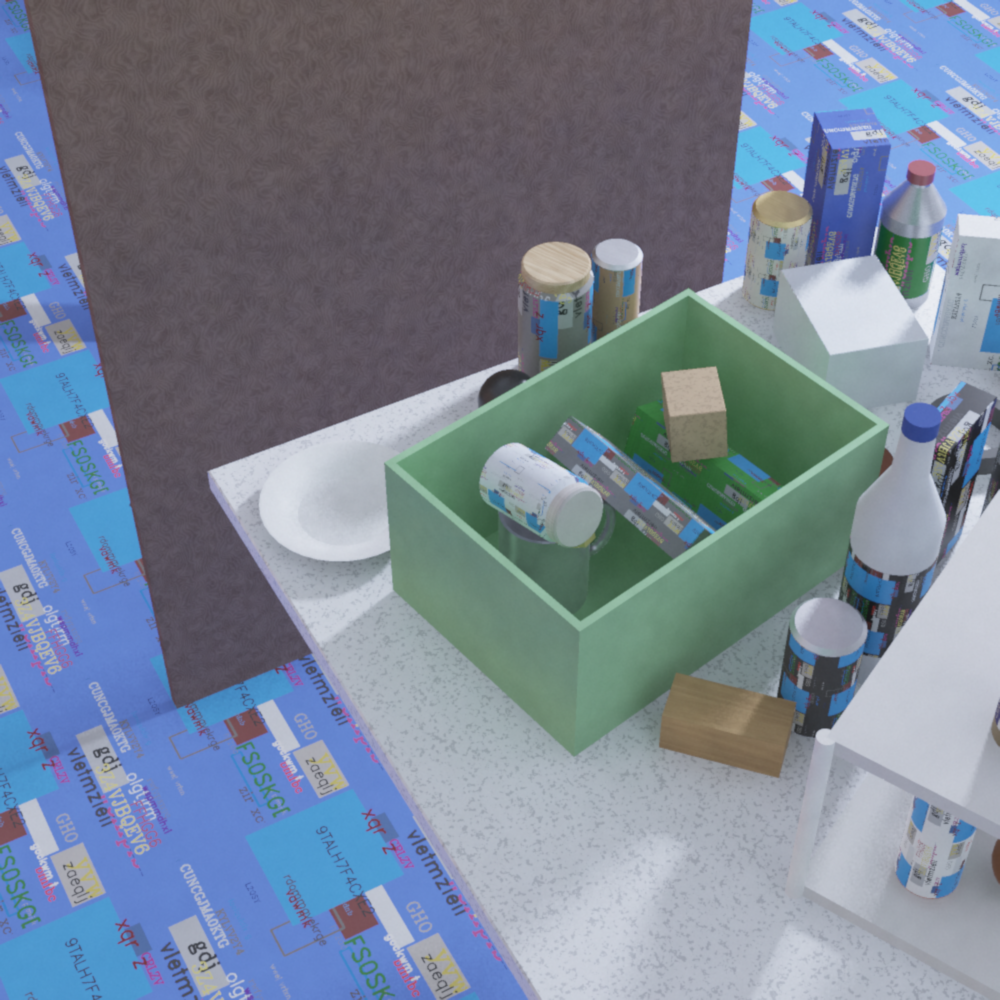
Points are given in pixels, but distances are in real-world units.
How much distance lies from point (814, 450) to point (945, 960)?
514 millimetres

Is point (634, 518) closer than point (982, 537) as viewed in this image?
No

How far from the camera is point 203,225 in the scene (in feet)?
6.71

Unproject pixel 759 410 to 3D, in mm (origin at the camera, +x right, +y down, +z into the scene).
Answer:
(255, -88, 1766)

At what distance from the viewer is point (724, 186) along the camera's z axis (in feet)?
7.99

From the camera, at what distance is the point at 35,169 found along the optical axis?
349.6cm

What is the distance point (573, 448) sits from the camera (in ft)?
5.47

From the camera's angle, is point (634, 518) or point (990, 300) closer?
point (634, 518)

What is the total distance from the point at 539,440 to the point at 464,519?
10.5 cm

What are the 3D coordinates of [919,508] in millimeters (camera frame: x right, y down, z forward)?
(349, 7, 1496)

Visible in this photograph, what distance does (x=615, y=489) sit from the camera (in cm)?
163.9

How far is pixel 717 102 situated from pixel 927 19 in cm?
176.0

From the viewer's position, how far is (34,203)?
341.8 cm

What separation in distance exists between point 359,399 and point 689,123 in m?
0.56

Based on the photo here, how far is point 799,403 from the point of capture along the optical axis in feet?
5.61

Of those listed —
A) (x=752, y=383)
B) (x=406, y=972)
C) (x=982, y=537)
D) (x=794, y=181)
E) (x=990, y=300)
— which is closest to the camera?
(x=982, y=537)

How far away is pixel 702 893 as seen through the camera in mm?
1487
